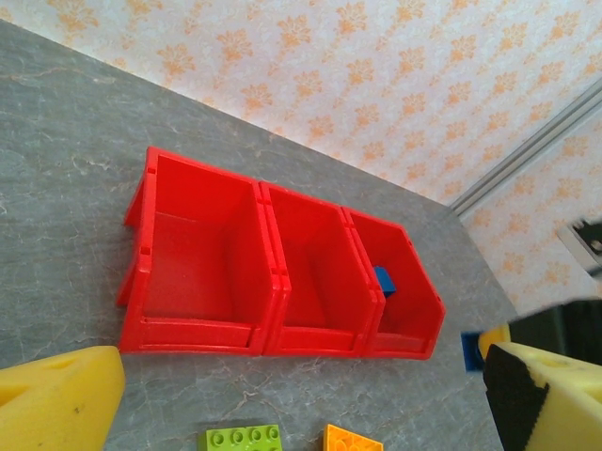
Operator question: how far should I jog the arm left/right and up/down to center on the green lego?
Options: 2.5 cm to the left and 20.8 cm down | 2.5 cm to the right and 20.8 cm up | 2.5 cm to the left and 20.8 cm up | 2.5 cm to the right and 20.8 cm down
=> 2.5 cm to the left and 20.8 cm down
How far to go forward till I'm level with the green lego?
Options: 12.4 cm | 20.0 cm
=> 12.4 cm
